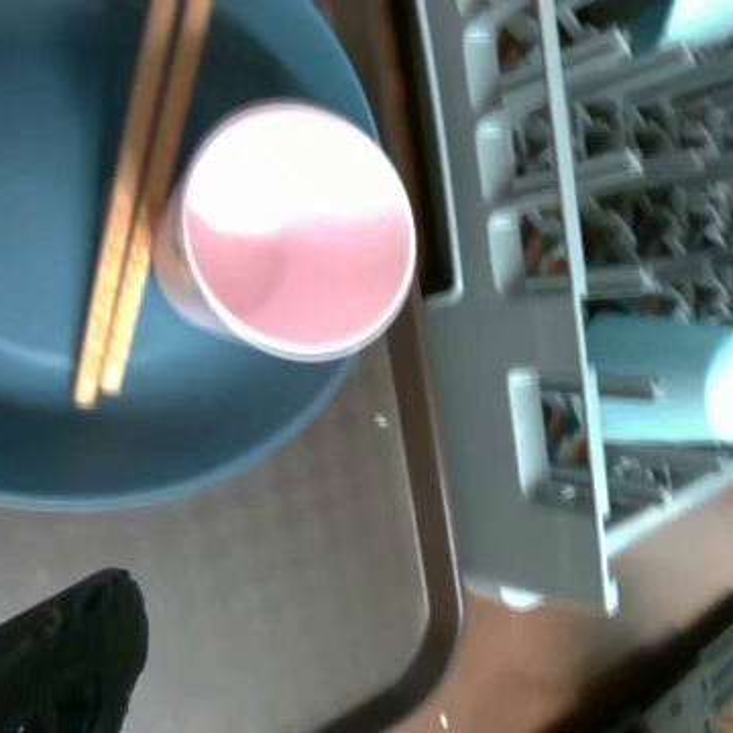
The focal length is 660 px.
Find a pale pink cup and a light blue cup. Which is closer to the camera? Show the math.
Pale pink cup: pixel (288, 237), depth ≈ 24.9 cm
Light blue cup: pixel (703, 359), depth ≈ 32.2 cm
Compare the depths: 24.9 < 32.2
Closer to the camera: pale pink cup
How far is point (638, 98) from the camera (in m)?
0.411
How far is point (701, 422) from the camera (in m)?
0.325
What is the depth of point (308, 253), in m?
0.244
